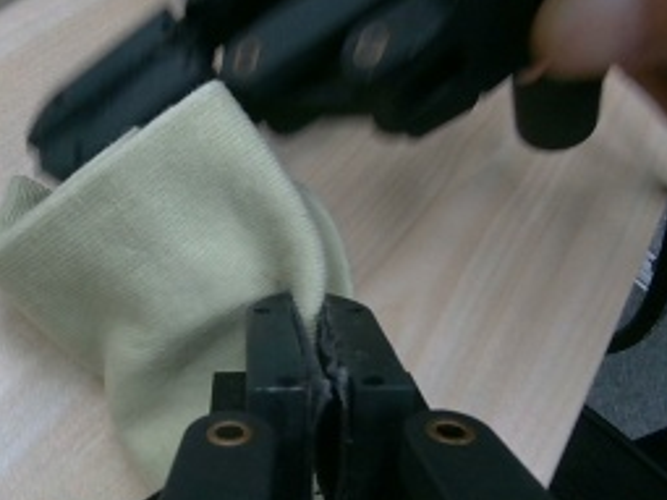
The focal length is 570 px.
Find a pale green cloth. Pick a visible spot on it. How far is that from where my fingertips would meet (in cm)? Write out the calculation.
Where the fingertips would meet: pixel (307, 339), depth: about 11.4 cm
Pale green cloth: pixel (134, 255), depth: about 10.8 cm
Ahead = object depth - fingertip depth = 10.8 - 11.4 = -0.6 cm
Right of the fingertips: about -3.3 cm
Down from the fingertips: about -1.6 cm
Distance = sqrt(ahead^2 + right^2 + down^2) = sqrt((-0.6)^2 + (-3.3)^2 + (-1.6)^2) = 3.7 cm
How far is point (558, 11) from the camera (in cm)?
8.8
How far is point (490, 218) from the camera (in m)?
0.190
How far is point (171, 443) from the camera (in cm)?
10.3
